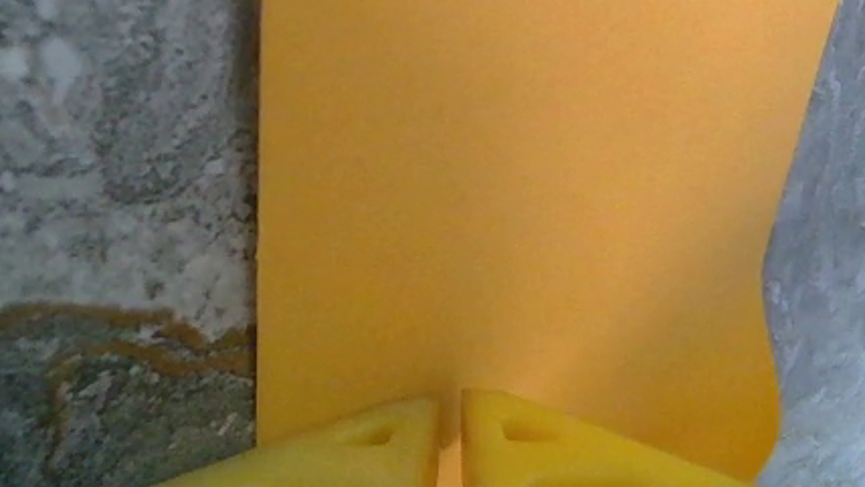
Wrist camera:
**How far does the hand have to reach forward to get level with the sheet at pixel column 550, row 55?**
0.009 m.

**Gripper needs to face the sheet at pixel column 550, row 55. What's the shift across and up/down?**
0.011 m to the right, then 0.044 m up.

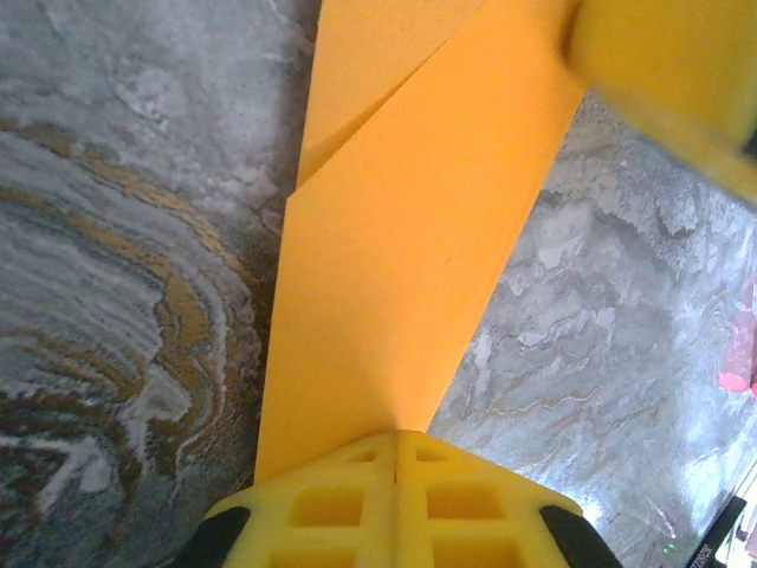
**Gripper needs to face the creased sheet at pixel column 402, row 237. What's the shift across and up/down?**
0.002 m to the right, then 0.046 m up.

